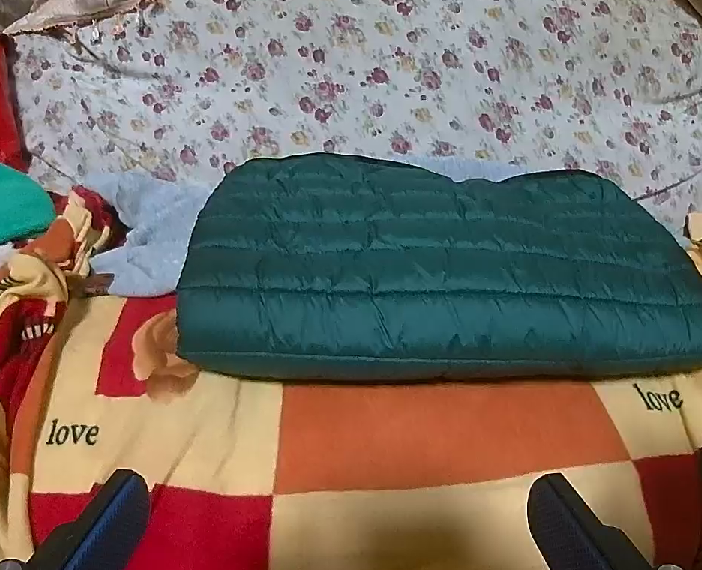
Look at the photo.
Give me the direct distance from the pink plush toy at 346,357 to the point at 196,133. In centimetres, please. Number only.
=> Not visible.
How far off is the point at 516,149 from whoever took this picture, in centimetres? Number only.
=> 62.7
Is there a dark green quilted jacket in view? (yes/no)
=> Yes.
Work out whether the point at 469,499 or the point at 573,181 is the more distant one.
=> point at 573,181
